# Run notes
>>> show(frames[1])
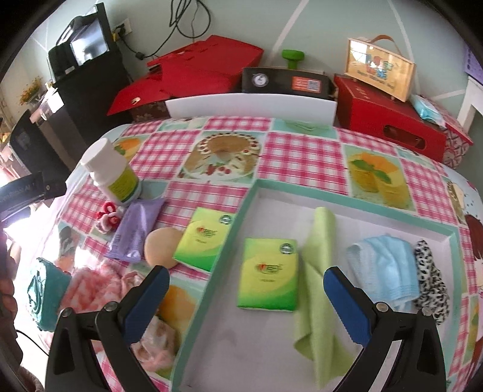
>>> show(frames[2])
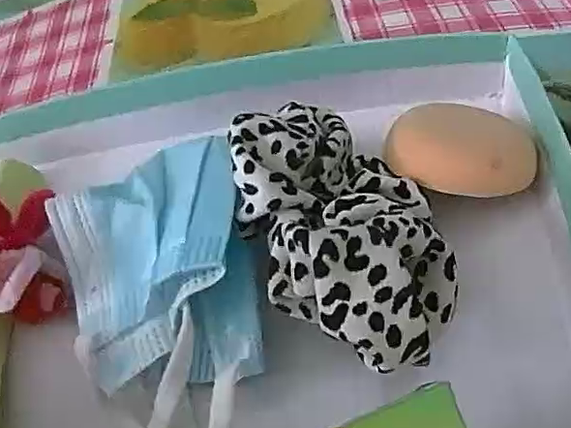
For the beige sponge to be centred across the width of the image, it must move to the left.
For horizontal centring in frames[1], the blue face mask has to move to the left.
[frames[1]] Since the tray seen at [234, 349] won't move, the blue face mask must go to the left in the image to meet it.
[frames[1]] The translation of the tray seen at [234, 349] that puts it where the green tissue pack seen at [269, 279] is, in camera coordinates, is 28 millimetres to the right, 65 millimetres up and 10 millimetres forward.
